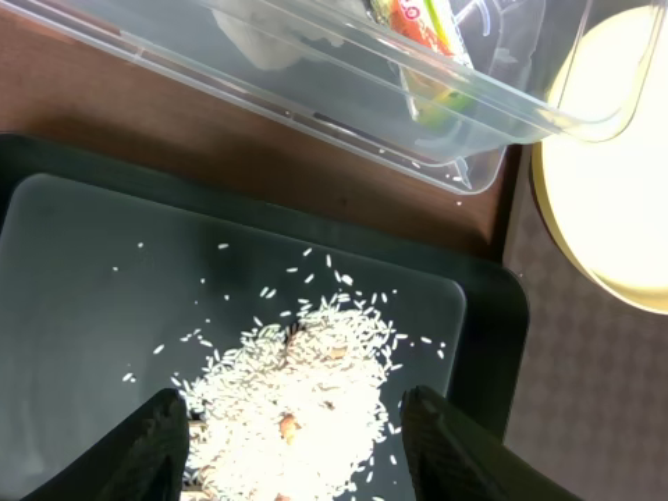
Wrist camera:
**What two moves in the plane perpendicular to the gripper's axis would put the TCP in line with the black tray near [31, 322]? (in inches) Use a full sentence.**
It's 4.9 inches left and 2.1 inches down in the gripper's frame.

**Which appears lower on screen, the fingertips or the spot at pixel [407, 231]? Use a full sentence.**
In the photo, the fingertips appear lower than the spot at pixel [407, 231].

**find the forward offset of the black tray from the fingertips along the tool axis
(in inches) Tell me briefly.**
The black tray: 4.3 inches.

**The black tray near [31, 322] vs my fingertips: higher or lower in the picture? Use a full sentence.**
In the picture, the black tray near [31, 322] appears higher than the fingertips.

